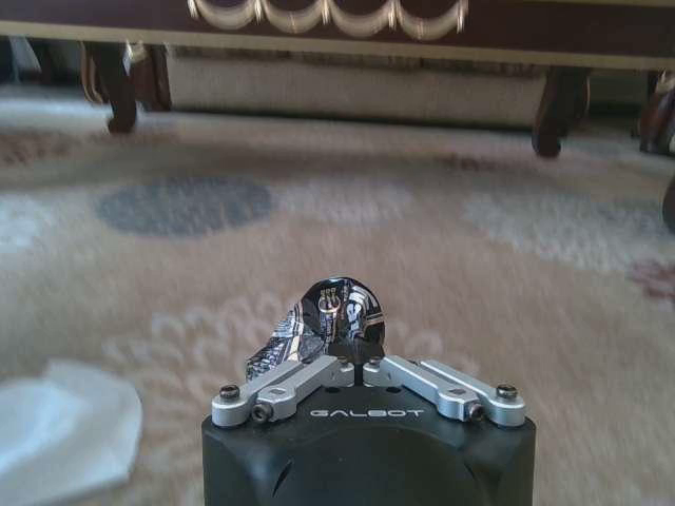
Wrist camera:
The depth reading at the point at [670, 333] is 527 mm.
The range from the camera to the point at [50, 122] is 1558 mm.
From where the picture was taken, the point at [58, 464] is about 304 mm away.
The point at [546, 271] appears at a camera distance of 667 mm.
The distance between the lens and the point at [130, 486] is 312 mm.
